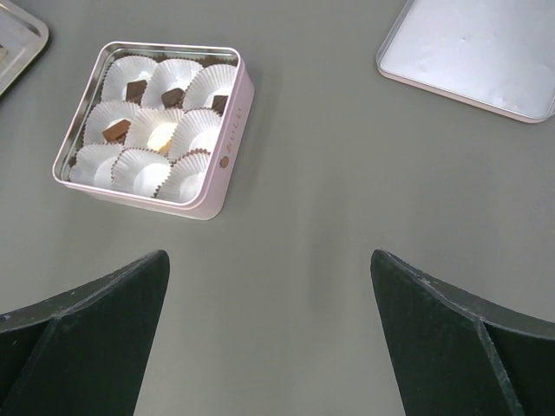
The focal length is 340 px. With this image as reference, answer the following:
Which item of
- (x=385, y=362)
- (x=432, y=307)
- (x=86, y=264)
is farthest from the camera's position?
(x=86, y=264)

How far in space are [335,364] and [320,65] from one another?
323 mm

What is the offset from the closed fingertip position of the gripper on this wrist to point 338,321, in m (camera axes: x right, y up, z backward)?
(0.061, -0.083, -0.167)

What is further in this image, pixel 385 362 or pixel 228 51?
pixel 228 51

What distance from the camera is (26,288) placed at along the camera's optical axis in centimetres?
39.3

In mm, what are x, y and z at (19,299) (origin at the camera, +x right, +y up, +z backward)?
(-300, -103, -391)

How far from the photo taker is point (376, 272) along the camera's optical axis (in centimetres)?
14.1

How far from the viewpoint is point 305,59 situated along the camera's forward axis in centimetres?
40.4

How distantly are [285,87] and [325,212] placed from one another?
161 mm

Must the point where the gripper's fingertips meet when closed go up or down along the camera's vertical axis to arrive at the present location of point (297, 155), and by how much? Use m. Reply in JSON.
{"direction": "up", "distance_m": 0.080}

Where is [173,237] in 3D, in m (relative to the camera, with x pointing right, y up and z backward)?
(-0.115, -0.030, -0.373)

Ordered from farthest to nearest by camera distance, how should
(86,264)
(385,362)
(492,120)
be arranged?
(86,264) > (492,120) > (385,362)

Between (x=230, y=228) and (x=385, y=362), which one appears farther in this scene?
(x=230, y=228)

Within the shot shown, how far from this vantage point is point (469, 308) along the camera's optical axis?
8.3 centimetres

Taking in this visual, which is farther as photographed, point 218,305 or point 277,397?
point 218,305

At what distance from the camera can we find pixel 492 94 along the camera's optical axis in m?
0.343

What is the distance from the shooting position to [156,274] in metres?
0.132

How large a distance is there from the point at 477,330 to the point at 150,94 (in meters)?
0.419

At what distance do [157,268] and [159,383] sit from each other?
0.847 feet

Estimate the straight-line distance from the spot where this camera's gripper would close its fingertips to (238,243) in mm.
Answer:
211

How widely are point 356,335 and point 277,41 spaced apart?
13.81 inches

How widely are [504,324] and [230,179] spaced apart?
32.9 centimetres

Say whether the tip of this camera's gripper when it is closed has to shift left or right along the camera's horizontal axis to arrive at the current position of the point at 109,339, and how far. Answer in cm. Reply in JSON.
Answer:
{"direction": "left", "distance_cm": 4.4}

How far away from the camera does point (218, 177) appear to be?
0.350 metres

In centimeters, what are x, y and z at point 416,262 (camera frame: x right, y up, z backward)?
(13.0, -4.8, -31.6)

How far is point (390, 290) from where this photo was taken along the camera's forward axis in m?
0.124

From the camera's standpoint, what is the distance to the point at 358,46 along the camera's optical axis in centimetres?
39.5
